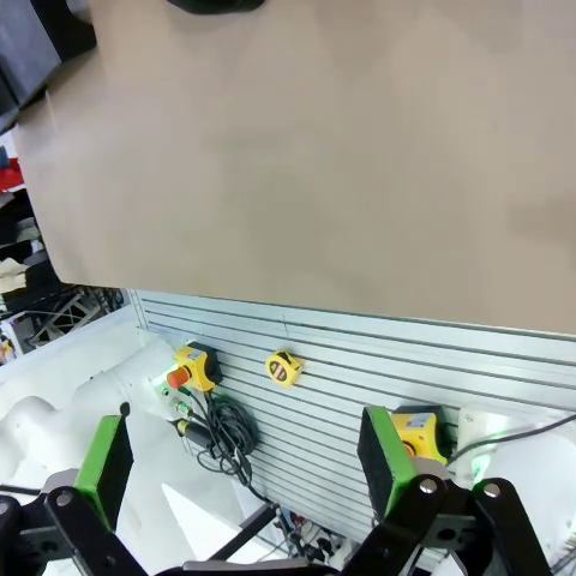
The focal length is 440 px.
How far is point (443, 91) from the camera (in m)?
0.259
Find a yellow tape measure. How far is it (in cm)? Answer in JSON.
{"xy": [283, 369], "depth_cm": 71.2}
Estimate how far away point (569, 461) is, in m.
0.369
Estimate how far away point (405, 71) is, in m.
0.272
